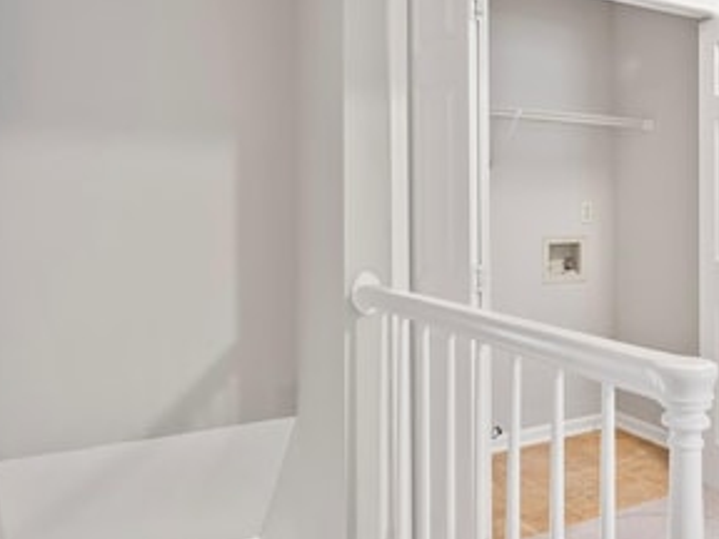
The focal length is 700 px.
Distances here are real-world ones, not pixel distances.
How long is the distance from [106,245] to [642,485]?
7.67ft

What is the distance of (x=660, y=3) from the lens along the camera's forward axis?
2518 millimetres

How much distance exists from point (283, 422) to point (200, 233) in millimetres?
782

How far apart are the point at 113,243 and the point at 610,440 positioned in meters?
2.01

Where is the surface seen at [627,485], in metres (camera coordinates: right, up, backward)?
(1.18, -0.95, -2.98)

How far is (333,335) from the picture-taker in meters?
2.39

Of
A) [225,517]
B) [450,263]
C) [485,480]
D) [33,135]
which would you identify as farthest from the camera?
[225,517]

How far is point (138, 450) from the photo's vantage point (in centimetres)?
279

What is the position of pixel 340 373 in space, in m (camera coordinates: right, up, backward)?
(-0.04, -0.32, -2.32)

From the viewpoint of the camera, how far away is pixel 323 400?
2.50 m

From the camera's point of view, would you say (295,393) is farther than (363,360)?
Yes

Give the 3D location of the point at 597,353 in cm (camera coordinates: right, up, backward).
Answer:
(41, -14, -116)

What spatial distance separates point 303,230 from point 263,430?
78cm

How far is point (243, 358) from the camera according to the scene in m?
2.85

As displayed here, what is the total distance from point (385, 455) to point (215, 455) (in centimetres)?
97

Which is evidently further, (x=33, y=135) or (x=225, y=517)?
(x=225, y=517)

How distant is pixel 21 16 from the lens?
252 cm

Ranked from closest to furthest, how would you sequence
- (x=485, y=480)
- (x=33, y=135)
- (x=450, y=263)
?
(x=485, y=480)
(x=450, y=263)
(x=33, y=135)

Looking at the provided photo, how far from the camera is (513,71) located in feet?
11.3

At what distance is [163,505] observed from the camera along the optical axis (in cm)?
295

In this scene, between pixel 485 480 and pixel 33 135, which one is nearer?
pixel 485 480

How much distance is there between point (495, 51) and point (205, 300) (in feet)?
5.98

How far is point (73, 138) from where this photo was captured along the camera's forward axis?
8.60ft
